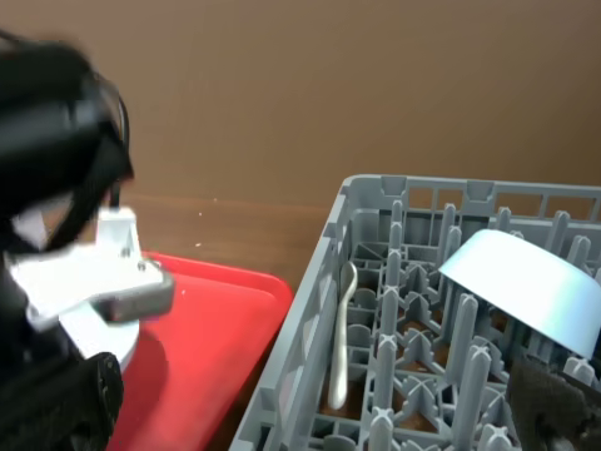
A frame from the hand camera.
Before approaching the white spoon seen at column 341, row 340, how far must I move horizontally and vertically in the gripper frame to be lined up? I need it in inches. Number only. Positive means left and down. (-0.8, 6.0)
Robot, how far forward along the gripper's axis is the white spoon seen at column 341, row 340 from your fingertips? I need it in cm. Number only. 19.1
